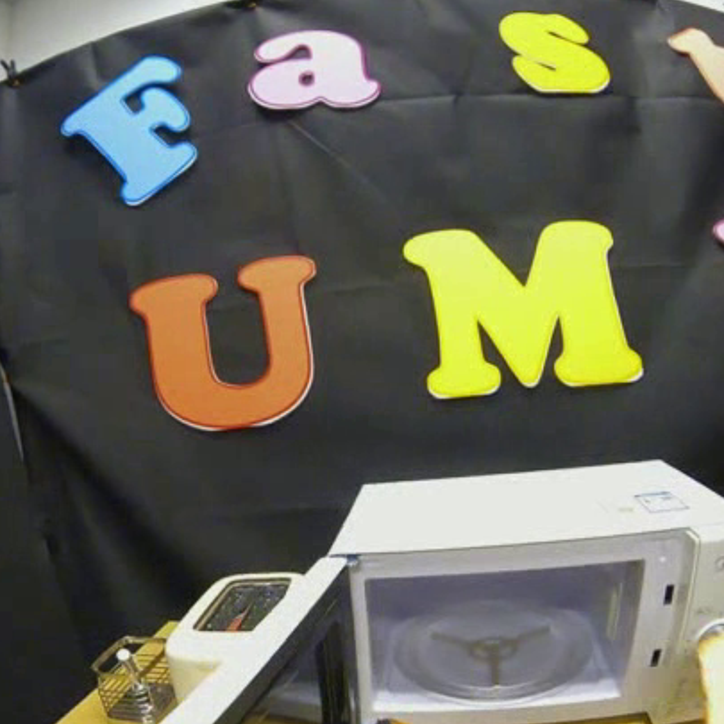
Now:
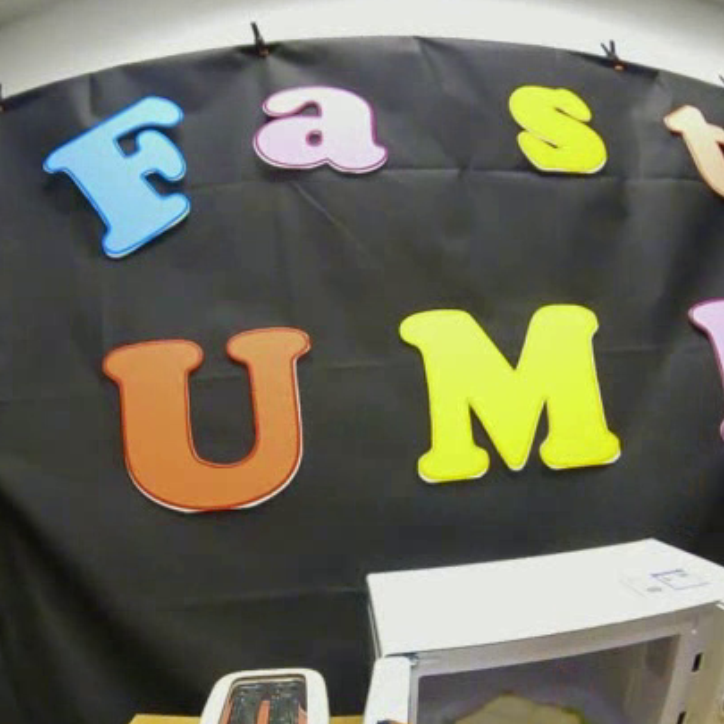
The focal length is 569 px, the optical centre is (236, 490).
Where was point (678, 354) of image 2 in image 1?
[703, 271]
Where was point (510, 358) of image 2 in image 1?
[519, 275]
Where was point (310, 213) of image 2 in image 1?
[309, 149]
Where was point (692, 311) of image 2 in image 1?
[716, 228]
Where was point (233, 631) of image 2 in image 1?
[257, 541]
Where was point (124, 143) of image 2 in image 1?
[130, 102]
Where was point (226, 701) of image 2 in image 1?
[215, 601]
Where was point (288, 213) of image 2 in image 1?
[289, 151]
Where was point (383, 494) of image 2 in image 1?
[396, 410]
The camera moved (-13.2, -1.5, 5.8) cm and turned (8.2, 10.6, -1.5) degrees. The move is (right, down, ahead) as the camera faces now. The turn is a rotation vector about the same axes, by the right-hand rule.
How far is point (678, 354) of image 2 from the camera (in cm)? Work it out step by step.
In image 1: (703, 271)
Lens distortion: too large to triangulate
Depth by eye ≈ 71.1 cm
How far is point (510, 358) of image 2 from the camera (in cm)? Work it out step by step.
In image 1: (519, 275)
Lens distortion: too large to triangulate
Depth by eye ≈ 79.0 cm
